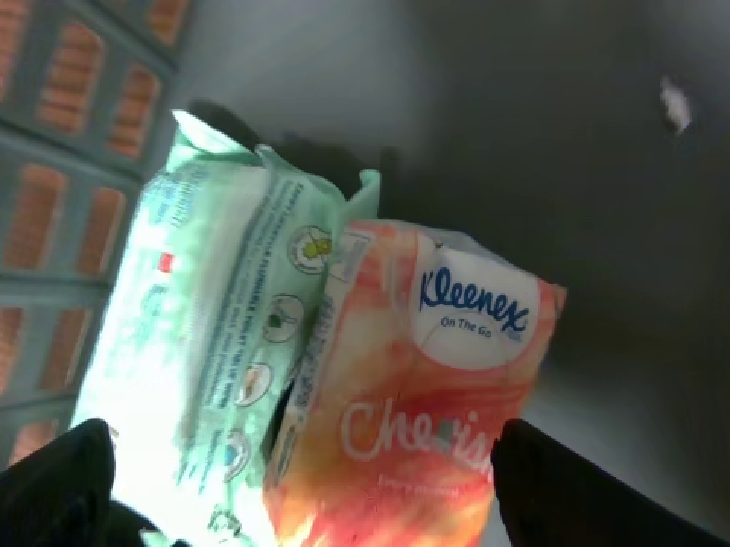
what's the side-to-side gap from the fingers to the green packet
Give it in mm.
Answer:
left: 14
what's the side-to-side gap from the fingers to the bag at (435, 325)
Give it in mm.
Answer:
right: 29
How far forward, along the gripper's axis, is the green packet from the tips of the jaws in mm? Just the number.
Answer:
48
